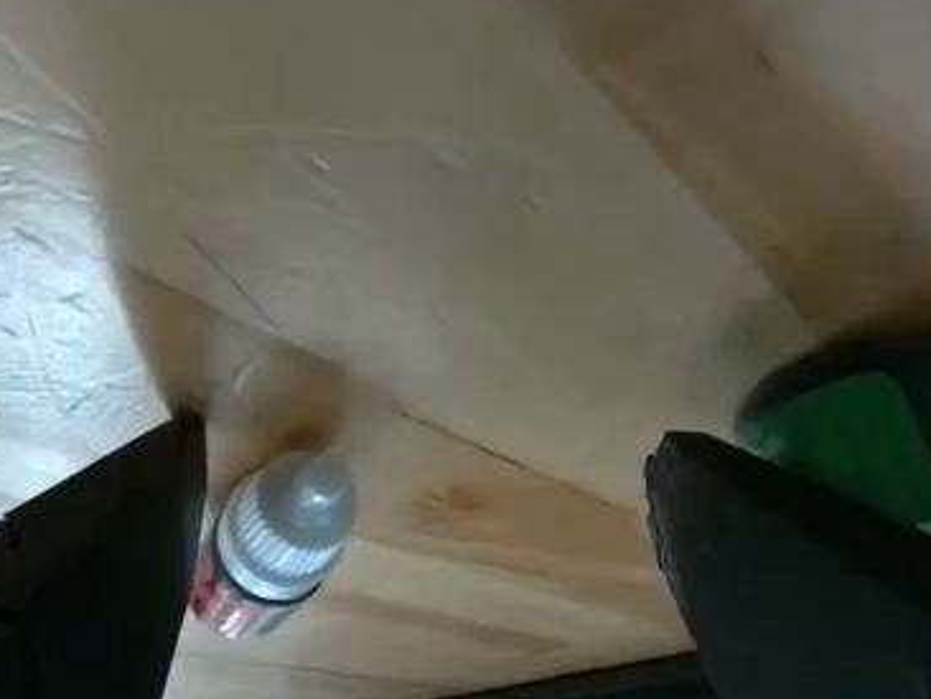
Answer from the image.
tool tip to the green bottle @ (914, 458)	2.3 inches
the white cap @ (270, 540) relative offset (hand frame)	Left by 0.8 inches, down by 0.4 inches, back by 0.2 inches
